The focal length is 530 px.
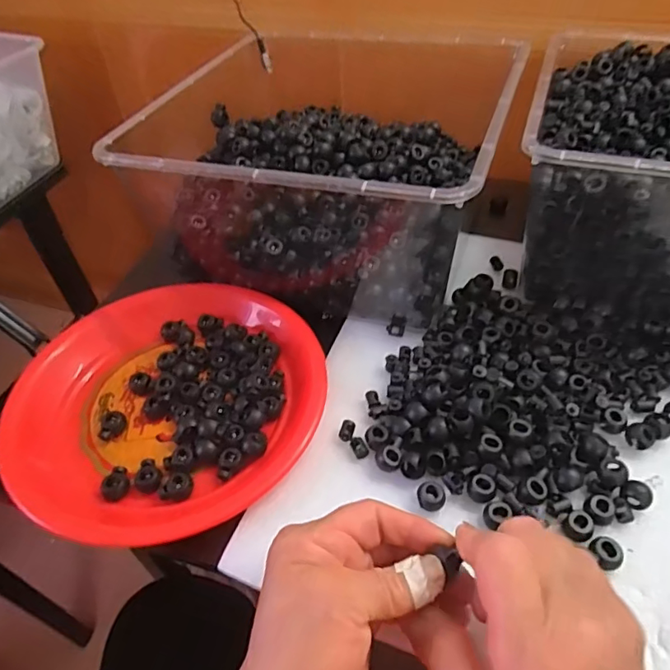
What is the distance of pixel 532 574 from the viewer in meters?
0.214

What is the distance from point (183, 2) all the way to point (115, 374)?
2.299 feet

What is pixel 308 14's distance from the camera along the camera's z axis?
2.763ft

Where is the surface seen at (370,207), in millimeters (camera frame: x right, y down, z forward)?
(30, -106, 441)

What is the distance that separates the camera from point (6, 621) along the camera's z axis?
1.037m

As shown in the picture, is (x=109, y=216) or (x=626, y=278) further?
(x=109, y=216)

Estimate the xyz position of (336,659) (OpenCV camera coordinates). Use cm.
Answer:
(0.1, 13.5, 21.8)

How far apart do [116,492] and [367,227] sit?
0.273 metres

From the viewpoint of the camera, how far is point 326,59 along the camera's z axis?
797mm

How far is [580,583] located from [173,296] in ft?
1.228

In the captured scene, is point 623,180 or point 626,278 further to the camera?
point 626,278

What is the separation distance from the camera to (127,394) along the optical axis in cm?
41.6

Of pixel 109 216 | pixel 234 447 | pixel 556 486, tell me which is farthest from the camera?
pixel 109 216

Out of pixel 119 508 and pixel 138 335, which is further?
pixel 138 335

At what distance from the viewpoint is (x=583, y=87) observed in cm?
47.4

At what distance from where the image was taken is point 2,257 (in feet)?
4.407

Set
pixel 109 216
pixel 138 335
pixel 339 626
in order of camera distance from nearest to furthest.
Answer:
pixel 339 626
pixel 138 335
pixel 109 216

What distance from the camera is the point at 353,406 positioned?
381 millimetres

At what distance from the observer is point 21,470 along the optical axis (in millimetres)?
361

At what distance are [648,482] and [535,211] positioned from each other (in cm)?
19.8

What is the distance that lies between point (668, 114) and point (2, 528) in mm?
1277

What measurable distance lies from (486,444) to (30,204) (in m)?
0.629

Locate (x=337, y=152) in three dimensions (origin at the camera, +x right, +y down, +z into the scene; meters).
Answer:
(0.003, -0.160, 0.461)
